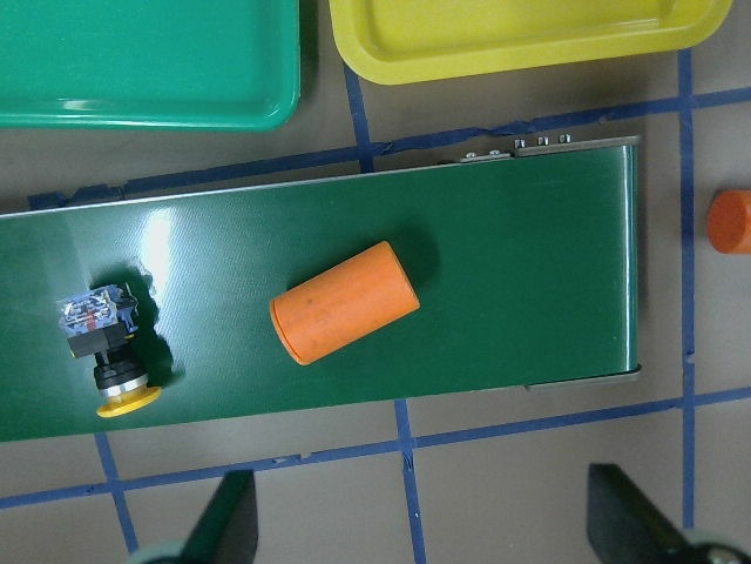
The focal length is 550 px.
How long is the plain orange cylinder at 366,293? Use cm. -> 8.5 cm
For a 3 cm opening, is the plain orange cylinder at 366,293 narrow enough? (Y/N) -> N
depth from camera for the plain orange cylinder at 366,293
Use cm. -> 32.4 cm
